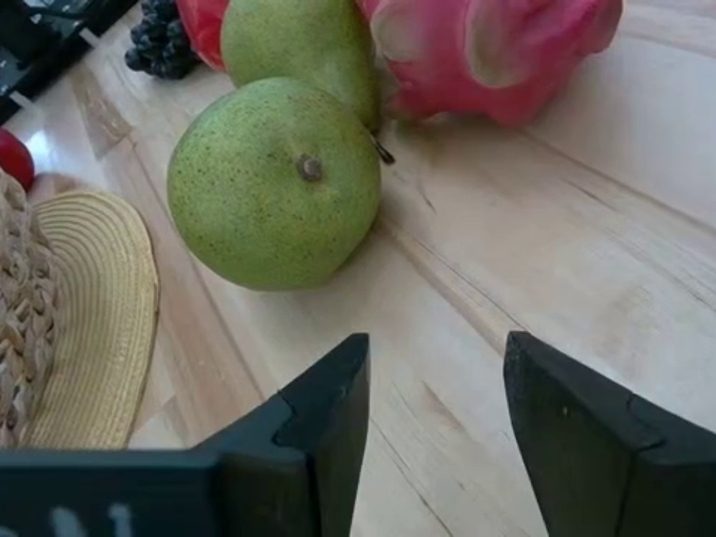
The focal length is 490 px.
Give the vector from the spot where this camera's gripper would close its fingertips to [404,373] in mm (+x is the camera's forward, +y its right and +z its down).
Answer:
(61, -2, 18)

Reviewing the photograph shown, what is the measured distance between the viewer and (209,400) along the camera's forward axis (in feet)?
0.690

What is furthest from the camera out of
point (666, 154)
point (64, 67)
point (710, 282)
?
point (64, 67)

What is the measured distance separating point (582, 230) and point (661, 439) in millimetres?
116

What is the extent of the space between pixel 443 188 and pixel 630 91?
0.081 metres

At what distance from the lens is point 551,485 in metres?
0.078

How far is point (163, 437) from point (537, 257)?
172mm

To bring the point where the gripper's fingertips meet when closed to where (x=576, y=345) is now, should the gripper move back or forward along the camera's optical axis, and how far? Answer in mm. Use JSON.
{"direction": "forward", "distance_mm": 35}

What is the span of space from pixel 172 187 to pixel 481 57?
11.5 cm

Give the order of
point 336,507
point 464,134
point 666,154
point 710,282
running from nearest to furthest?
point 336,507 < point 710,282 < point 666,154 < point 464,134

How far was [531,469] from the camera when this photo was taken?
0.086m

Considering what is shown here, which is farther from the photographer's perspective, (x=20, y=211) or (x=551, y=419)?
(x=20, y=211)

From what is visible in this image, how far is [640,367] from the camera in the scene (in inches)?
5.16

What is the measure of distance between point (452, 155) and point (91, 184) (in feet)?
1.003

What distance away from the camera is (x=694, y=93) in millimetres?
164

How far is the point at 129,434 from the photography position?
0.226m

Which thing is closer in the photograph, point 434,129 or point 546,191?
point 546,191

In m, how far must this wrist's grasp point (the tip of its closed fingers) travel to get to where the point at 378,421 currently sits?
0.068

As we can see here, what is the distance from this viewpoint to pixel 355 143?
0.185 meters

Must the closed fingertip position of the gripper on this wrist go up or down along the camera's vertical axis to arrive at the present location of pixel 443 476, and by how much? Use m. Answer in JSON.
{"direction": "down", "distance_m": 0.044}

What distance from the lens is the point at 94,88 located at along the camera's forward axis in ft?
1.663

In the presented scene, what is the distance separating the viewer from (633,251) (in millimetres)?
148

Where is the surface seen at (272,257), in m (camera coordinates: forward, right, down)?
(0.170, -0.029, -0.004)

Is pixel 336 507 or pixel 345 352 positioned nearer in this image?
pixel 336 507

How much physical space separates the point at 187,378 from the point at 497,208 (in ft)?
0.509

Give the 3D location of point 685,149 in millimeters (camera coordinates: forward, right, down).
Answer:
(156, 111, -40)

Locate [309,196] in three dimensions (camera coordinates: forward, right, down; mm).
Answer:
(169, -16, -25)
